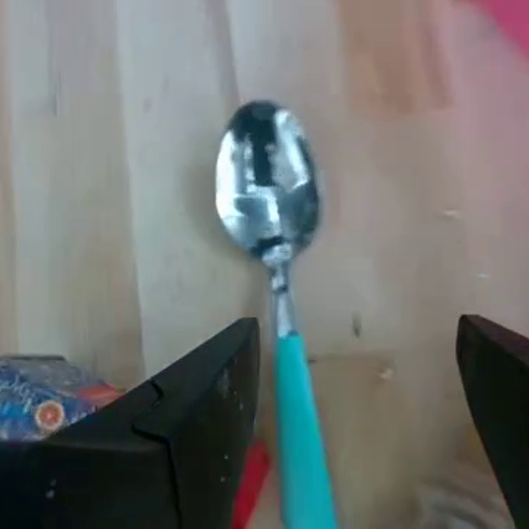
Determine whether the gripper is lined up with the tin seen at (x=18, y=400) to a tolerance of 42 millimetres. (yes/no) no
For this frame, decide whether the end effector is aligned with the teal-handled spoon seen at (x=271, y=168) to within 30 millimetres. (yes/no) no
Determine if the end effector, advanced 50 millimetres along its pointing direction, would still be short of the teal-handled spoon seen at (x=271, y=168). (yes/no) yes
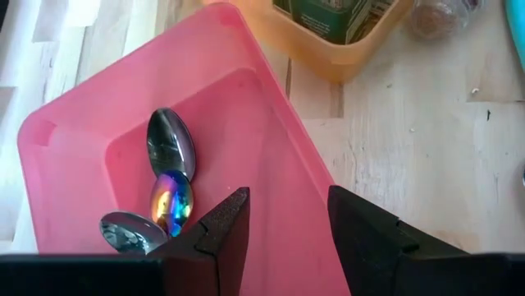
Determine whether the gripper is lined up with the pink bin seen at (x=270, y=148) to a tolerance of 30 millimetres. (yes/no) yes
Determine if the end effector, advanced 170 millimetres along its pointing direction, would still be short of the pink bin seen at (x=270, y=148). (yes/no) no
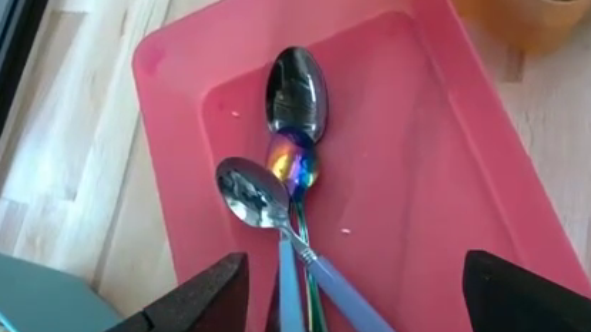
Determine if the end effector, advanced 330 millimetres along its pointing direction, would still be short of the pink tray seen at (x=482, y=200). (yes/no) no
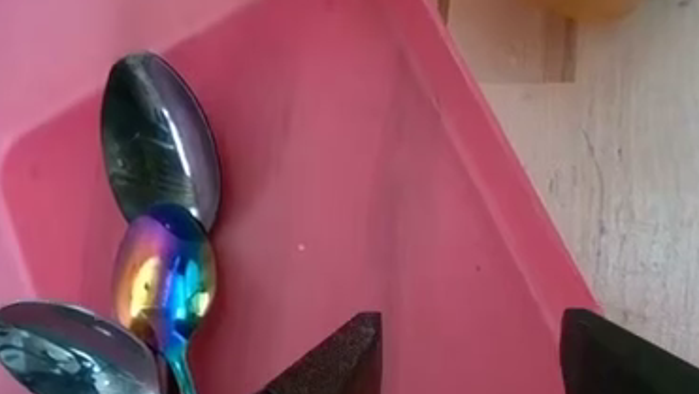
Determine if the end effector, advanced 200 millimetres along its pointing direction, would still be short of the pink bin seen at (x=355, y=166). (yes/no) no
